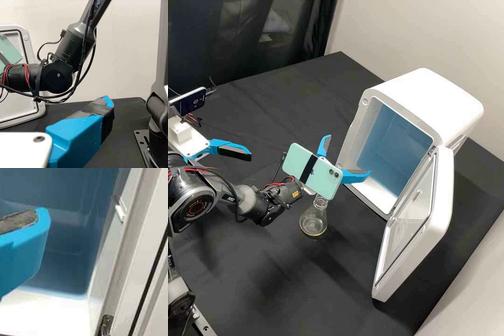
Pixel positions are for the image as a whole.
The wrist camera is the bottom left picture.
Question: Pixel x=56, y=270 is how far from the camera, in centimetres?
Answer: 48.5

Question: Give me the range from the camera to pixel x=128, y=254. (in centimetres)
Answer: 31.4

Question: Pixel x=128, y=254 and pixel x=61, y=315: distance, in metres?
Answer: 0.141

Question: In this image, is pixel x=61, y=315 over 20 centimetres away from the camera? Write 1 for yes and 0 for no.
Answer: 1

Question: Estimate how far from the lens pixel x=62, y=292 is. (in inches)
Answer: 17.5

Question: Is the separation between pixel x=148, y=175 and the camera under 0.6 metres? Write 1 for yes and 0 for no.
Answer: 1

